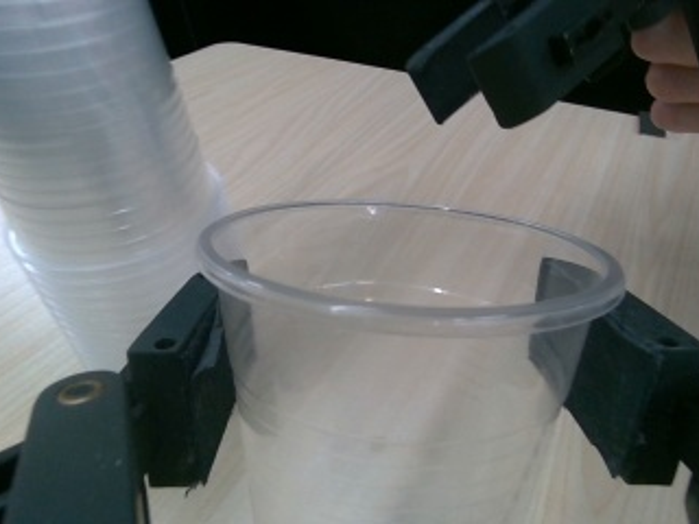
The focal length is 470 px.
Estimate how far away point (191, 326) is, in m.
0.073
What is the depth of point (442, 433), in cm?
6.6
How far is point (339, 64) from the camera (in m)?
0.544
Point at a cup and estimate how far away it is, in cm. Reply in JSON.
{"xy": [383, 426], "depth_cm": 6.6}
